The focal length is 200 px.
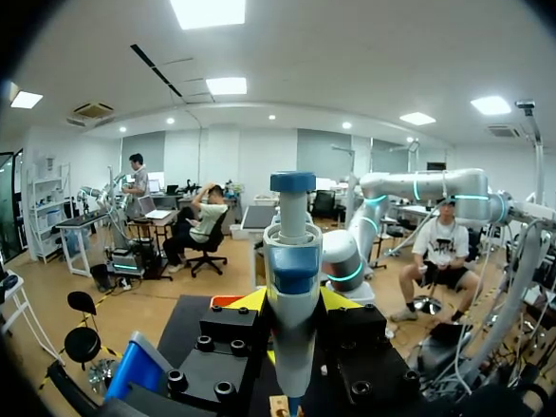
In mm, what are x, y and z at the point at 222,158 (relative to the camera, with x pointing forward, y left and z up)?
(4961, 1440, 1296)

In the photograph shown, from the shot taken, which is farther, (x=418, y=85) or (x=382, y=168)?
(x=382, y=168)

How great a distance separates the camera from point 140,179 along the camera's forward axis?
2.442 meters

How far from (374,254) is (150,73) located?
431.9cm

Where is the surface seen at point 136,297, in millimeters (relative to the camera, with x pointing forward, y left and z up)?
(1649, 1581, -956)

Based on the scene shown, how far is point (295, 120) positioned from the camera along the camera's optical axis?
14.595 feet

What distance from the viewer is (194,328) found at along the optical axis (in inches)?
21.33

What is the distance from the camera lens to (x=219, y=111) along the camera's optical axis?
3.702 m

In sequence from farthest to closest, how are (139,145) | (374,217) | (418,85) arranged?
(139,145), (418,85), (374,217)

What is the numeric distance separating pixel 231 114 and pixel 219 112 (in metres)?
0.304

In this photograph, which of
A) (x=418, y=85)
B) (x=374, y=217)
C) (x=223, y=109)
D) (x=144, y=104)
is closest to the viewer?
(x=374, y=217)

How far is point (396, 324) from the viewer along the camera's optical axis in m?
1.377

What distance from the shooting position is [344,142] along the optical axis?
5.575m

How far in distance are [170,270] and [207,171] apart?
126.50 inches

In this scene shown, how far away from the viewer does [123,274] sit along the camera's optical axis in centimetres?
193.0

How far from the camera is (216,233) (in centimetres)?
230.5

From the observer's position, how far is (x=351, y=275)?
0.471 metres

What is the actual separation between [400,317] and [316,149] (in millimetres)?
4884

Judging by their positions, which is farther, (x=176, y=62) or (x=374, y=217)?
(x=176, y=62)

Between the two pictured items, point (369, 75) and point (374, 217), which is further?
point (369, 75)

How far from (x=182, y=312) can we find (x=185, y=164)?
201.98 inches

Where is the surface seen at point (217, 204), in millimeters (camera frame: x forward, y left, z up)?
(2240, 690, 45)

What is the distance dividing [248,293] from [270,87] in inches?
117.33
